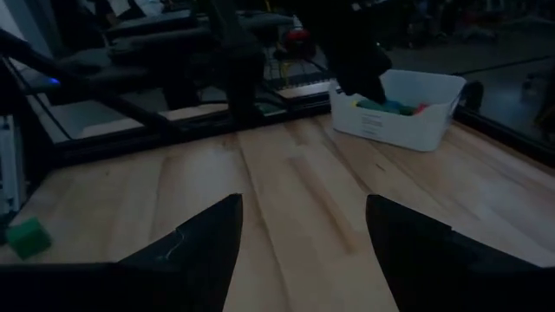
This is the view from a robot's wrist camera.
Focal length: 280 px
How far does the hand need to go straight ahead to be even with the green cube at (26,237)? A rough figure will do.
7in
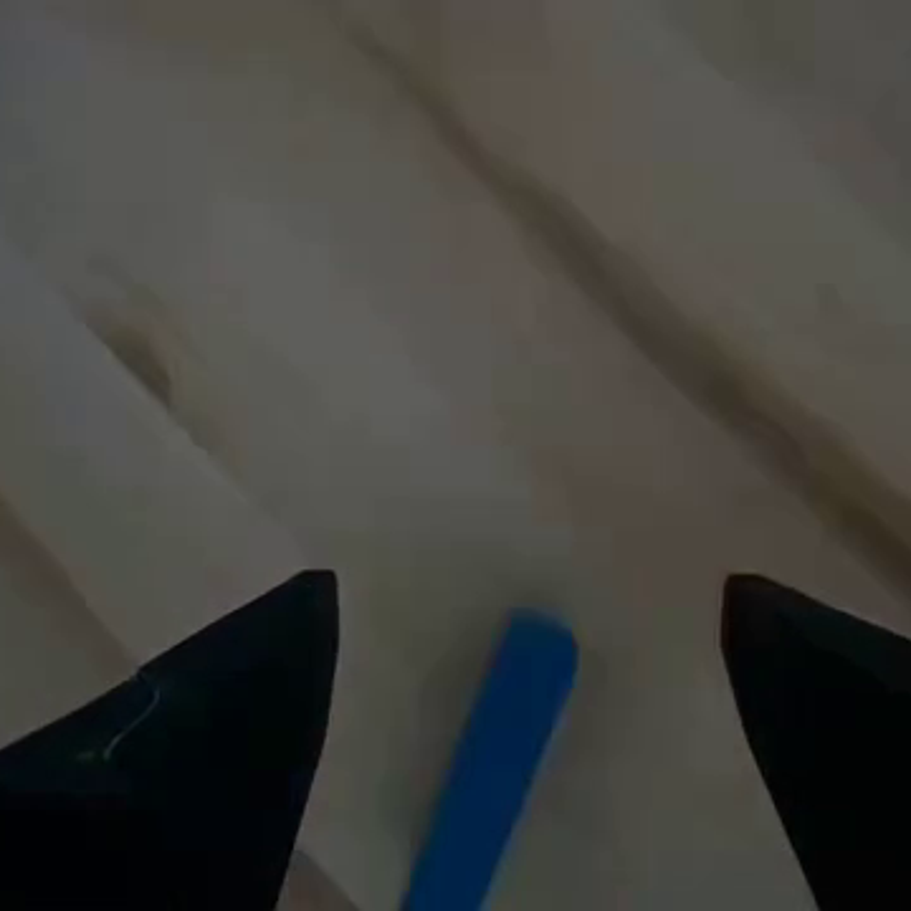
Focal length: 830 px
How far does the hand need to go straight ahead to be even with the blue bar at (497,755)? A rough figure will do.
2in
